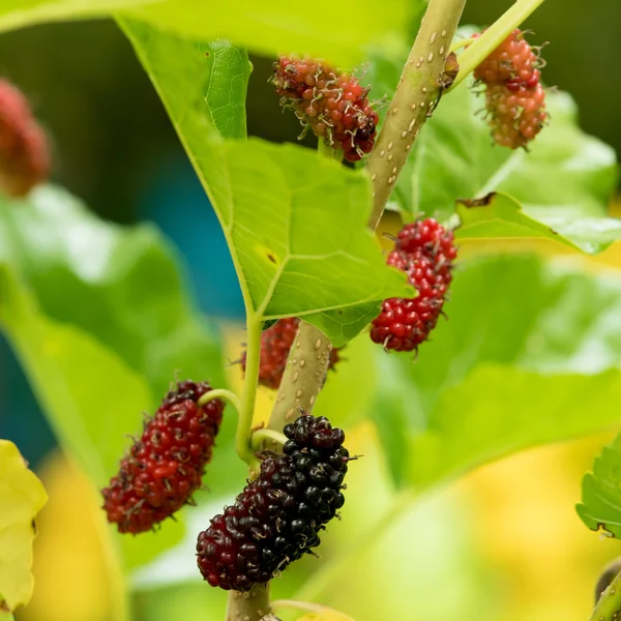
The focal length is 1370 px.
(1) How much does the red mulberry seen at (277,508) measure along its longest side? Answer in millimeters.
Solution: 26 mm.
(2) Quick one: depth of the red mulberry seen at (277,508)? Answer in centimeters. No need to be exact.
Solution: 18 cm.
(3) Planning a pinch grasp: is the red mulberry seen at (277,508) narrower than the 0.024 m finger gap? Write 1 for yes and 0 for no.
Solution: 1
